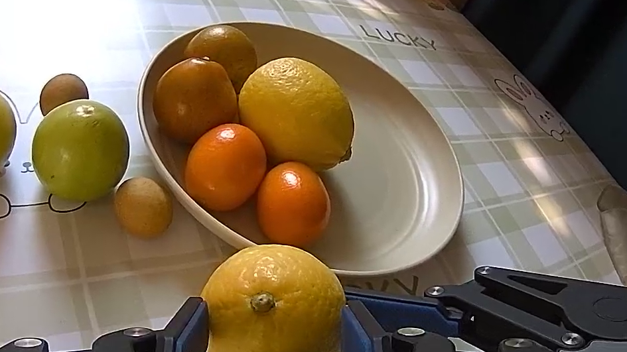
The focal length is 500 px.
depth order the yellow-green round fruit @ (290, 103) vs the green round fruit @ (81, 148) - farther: the yellow-green round fruit
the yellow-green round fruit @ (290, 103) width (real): 6.0 cm
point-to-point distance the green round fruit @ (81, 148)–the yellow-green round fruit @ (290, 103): 9.7 cm
